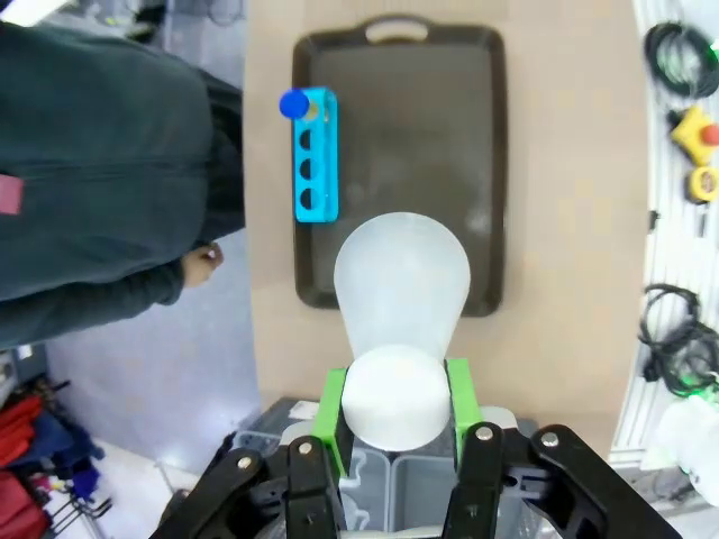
### Find the distance between the tray at column 438, row 135 and the camera.
[A] 1.625m
[B] 2.886m
[C] 0.915m
[D] 0.515m
D

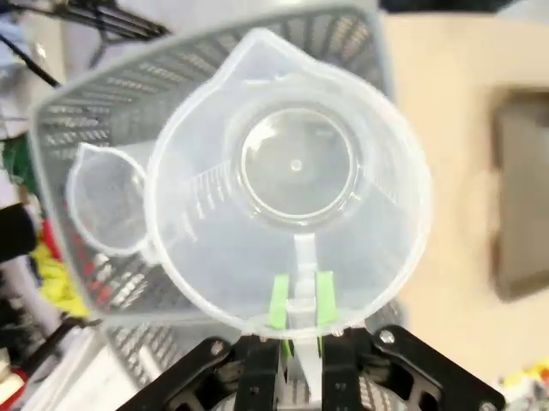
### Find the distance between the spot at column 473, row 64 and the camera.
[A] 2.184m
[B] 0.275m
[C] 0.549m
[D] 1.095m
B

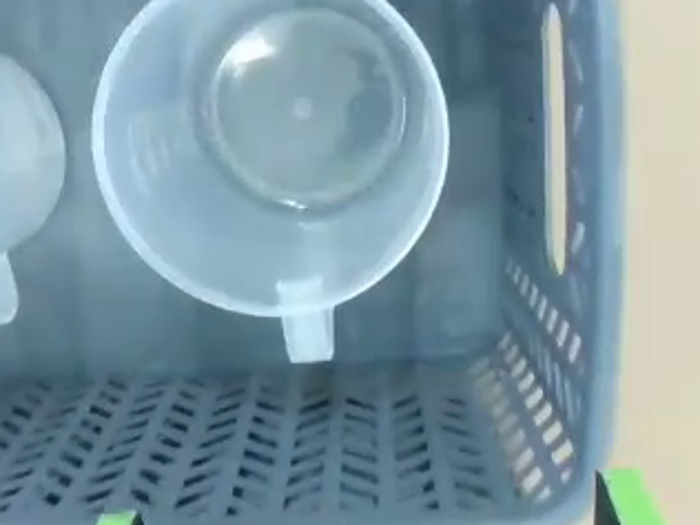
### Find the distance between the spot at column 193, row 176 and the camera.
[A] 0.142m
[B] 0.266m
B

